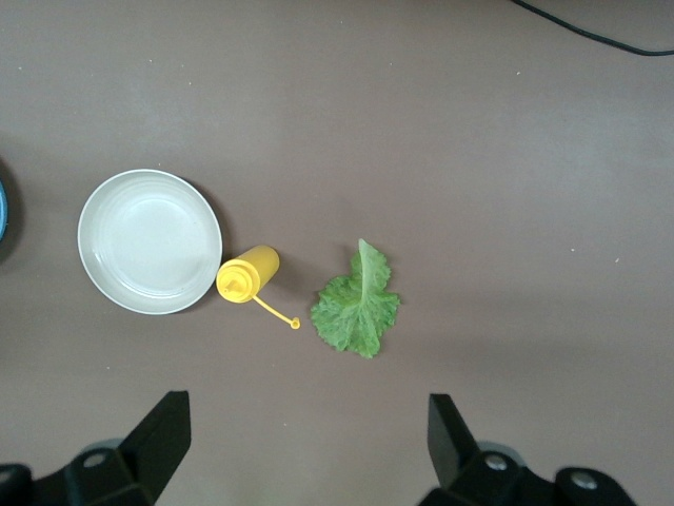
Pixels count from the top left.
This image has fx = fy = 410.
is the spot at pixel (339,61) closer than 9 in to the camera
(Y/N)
N
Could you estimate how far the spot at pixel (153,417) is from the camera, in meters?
0.128 m
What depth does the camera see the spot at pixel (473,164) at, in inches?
21.5 in
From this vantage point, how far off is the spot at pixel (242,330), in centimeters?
59.2 cm
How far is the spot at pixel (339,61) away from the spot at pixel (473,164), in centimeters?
22.3 cm
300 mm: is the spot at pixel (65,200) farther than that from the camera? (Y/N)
Y
